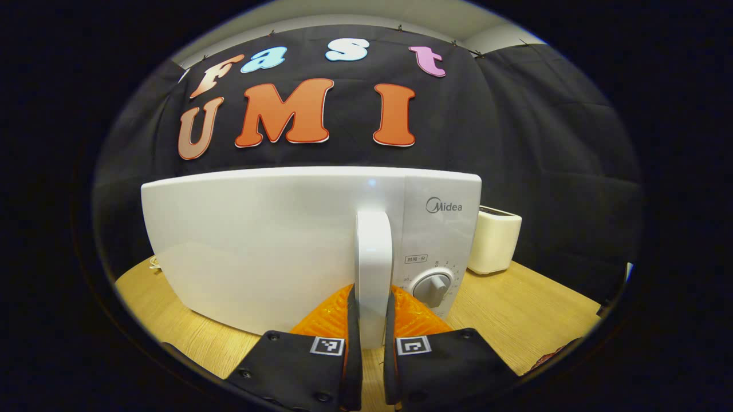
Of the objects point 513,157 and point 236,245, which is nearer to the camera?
point 236,245

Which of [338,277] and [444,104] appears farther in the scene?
[444,104]

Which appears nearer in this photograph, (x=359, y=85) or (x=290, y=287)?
(x=290, y=287)

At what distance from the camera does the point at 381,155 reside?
0.627 m

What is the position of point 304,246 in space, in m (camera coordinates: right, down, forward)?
(-0.046, 0.032, 0.129)

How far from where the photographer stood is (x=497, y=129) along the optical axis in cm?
60.7

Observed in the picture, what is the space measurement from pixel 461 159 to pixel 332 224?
702mm

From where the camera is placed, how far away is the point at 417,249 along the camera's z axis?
5.45 inches

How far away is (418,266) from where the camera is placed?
142mm

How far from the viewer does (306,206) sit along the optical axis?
12.3 centimetres

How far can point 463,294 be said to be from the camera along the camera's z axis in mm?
296

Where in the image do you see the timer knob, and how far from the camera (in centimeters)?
[433, 284], 13.8 centimeters

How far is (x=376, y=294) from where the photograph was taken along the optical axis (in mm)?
113

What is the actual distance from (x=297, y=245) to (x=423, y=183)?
107 mm

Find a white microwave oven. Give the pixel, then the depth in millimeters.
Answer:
(257, 240), 125 millimeters

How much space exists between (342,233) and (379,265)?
0.126 feet

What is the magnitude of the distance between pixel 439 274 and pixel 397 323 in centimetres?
7.2

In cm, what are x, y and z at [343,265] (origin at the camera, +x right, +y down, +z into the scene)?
(-1.7, 5.0, 13.5)

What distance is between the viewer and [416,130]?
24.07 inches
